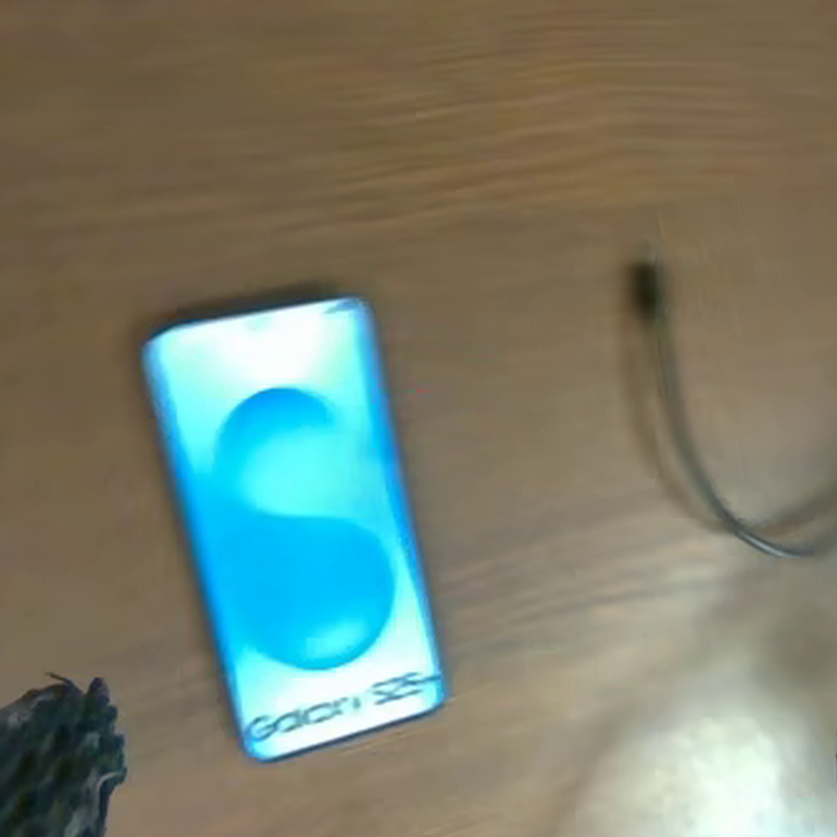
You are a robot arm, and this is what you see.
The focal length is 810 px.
(1) Measure how far the phone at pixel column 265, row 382 is from the gripper's fingertips. (in m) Just the number.
Solution: 0.21
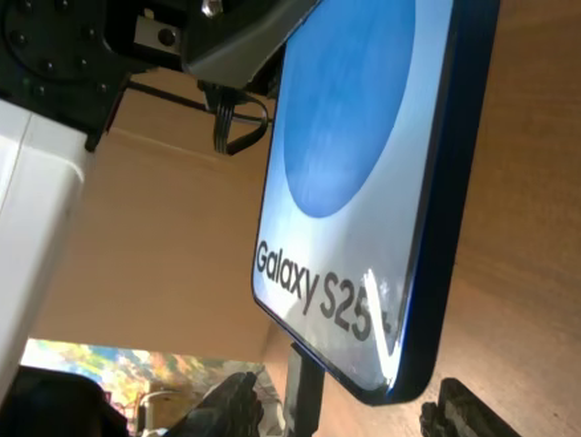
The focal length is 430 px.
(2) Measure how far the phone is from the gripper's fingertips. (in m) Just the number.
Solution: 0.07
